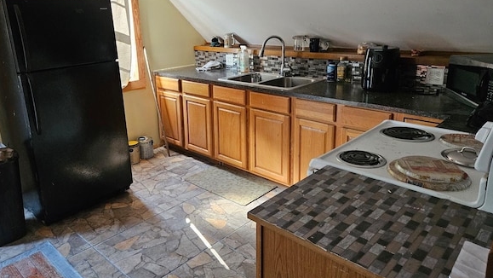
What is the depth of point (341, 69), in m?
2.990
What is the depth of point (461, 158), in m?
1.369
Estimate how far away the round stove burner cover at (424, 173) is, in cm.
122.3
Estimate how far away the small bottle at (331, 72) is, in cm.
303.9
